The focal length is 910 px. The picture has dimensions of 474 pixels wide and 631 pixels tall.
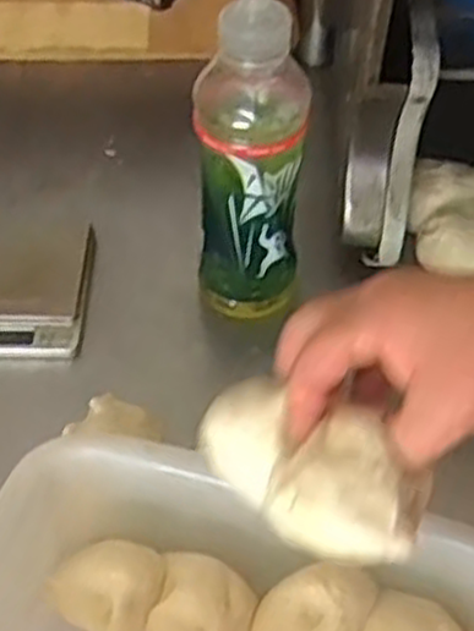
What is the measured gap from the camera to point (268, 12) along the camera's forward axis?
50.7 centimetres

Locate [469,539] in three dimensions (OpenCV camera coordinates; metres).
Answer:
(0.116, 0.113, 0.456)

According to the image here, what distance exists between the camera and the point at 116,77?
0.845m

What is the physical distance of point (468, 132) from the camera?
0.838 metres

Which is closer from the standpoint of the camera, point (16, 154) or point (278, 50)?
point (278, 50)

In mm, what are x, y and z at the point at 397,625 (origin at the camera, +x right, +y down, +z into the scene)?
(80, 154, 448)

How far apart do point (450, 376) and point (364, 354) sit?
35 mm

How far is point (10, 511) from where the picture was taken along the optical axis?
458 millimetres

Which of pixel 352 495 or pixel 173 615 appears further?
pixel 173 615

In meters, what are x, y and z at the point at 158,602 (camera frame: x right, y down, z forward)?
(-0.041, 0.150, 0.464)

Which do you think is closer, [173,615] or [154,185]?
[173,615]

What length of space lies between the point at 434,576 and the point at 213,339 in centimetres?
25.1

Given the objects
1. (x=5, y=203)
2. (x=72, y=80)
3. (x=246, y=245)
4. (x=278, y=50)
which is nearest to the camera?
(x=278, y=50)

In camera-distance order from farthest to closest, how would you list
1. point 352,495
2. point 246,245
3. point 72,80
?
point 72,80
point 246,245
point 352,495

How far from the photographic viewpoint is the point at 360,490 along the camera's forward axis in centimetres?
35.3

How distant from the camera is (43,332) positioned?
63.6cm

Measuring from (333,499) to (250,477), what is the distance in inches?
2.13

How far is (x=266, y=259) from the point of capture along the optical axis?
2.044 ft

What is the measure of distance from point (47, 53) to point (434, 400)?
0.553 metres

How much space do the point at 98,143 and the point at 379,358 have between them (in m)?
0.484

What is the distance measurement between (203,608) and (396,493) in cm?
15.0

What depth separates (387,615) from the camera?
450 millimetres

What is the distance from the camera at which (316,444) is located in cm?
37.1
